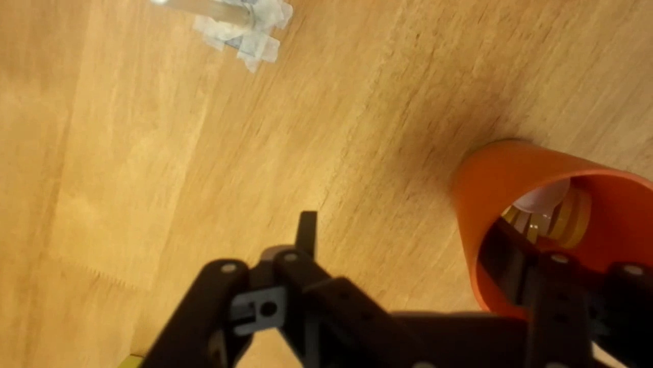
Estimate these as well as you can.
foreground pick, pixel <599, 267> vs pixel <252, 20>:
pixel <599, 267>
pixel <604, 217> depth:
173mm
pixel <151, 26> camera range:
206mm
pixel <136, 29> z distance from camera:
207mm
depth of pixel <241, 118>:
221mm
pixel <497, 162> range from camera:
176mm
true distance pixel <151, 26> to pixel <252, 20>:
57mm
